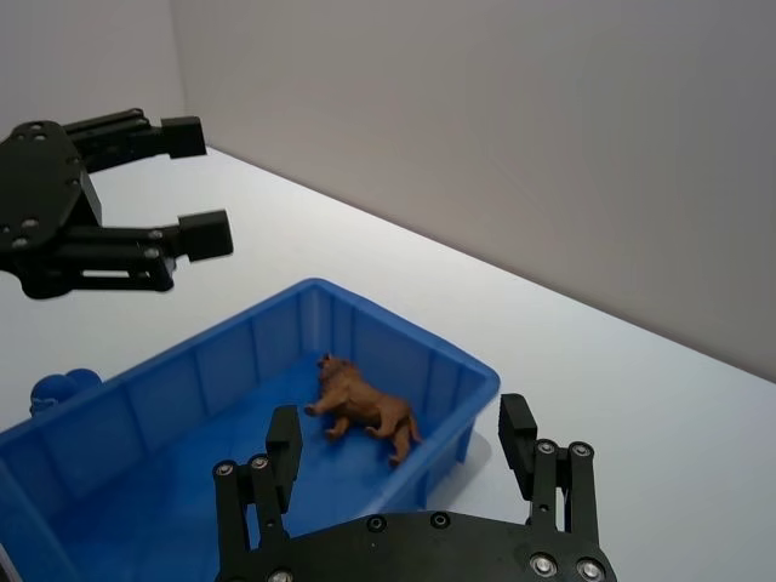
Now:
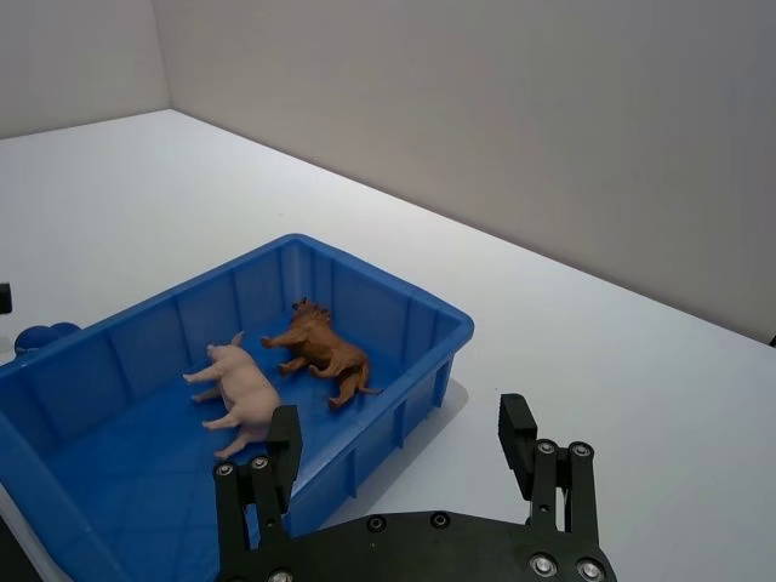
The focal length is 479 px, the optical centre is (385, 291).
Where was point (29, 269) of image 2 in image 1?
[48, 310]
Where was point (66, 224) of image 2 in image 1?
hidden
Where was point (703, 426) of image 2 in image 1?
[744, 488]
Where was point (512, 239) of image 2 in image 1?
[532, 280]
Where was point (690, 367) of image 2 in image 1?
[725, 421]
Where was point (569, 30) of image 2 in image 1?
[591, 75]
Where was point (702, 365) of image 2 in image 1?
[738, 419]
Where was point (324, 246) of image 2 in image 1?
[344, 293]
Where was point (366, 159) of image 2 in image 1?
[384, 197]
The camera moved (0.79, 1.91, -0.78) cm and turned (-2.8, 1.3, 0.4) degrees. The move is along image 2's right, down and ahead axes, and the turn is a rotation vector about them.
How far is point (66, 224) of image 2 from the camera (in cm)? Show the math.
Match in image 1: hidden, so can't triangulate
Depth ~ 51.0 cm
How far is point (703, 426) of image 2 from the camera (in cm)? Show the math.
Match in image 1: (744, 488)
Lens distortion: small
Without the rotation = (744, 488) rotated by (2.8, -1.3, -0.4) degrees = (722, 456)
Parallax in y = 456 - 426 = 30 px
Pixels from centre = 456 - 291 = 165 px
Depth = (focal length * move down - pixels from centre * move ahead) / parallax = (479 * 1.91 - 165 * (-0.78)) / 30 = (914.89 - (-128.7)) / 30 = 1043.59 / 30 = 34.8 cm
